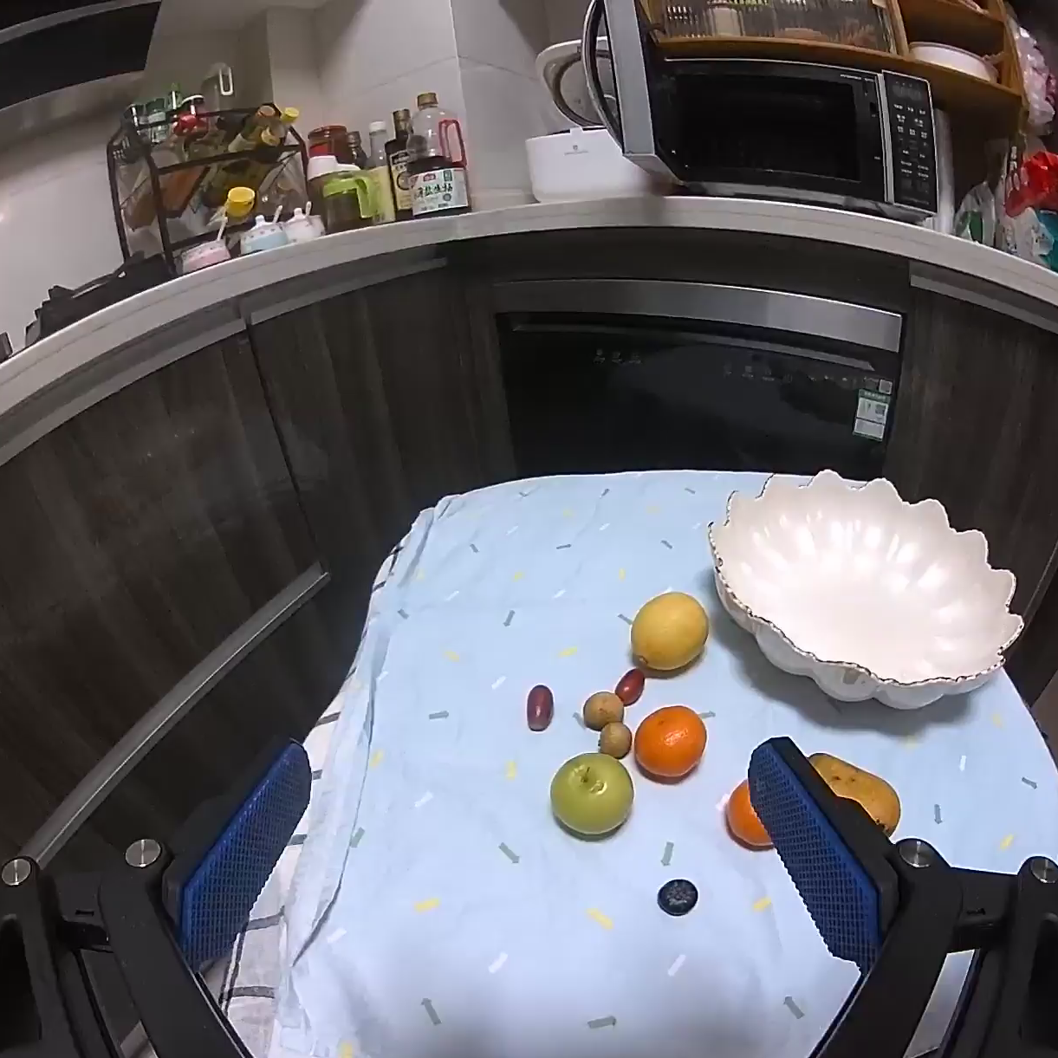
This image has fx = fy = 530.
Of the built-in black appliance near <619, 373> and the green apple, the shallower in depth is the green apple.
Of the cloth near <480, 963> and the lemon, the lower depth value goes to the cloth.
To fit around the lemon, the fingers should spread 6 cm.
The estimated distance from the lemon near <672, 623> to the built-in black appliance near <619, 373> is 48 cm.
